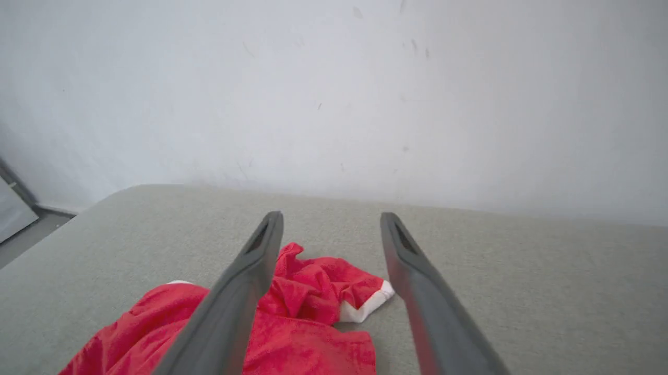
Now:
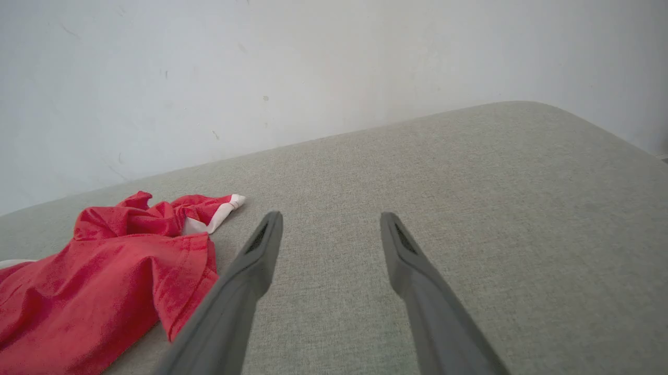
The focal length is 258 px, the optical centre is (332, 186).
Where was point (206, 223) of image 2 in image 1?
[357, 308]
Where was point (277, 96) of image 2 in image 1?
[419, 151]
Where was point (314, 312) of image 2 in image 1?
out of view
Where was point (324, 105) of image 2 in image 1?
[465, 171]
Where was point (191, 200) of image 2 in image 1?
[340, 270]
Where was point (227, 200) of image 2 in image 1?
[379, 285]
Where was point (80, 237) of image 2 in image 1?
[259, 305]
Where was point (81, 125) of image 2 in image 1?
[229, 128]
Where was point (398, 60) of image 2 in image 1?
[573, 149]
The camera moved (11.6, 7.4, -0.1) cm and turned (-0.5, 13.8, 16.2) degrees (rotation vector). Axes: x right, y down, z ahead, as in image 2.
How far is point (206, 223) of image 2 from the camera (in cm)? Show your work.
Match in image 1: (357, 308)
Lens distortion: small
With the camera's turn undone = (357, 308) rotated by (0.5, -13.8, -16.2) degrees = (328, 301)
Parallax in x = 328 - 206 = 122 px
Pixels from centre = 328 - 332 = -4 px
Depth = (focal length * move right - pixels from centre * move ahead) / parallax = (258 * 11.6 - (-4) * (-0.1)) / 122 = (2992.8 - 0.4) / 122 = 2992.4 / 122 = 24.5 cm
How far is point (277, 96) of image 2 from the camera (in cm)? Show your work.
Match in image 1: (419, 151)
Lens distortion: small
With the camera's turn undone = (419, 151) rotated by (0.5, -13.8, -16.2) degrees = (342, 137)
Parallax in x = 342 - 277 = 65 px
Pixels from centre = 342 - 332 = 10 px
Depth = (focal length * move right - pixels from centre * move ahead) / parallax = (258 * 11.6 - 10 * (-0.1)) / 65 = (2992.8 - (-1)) / 65 = 2993.8 / 65 = 46.1 cm
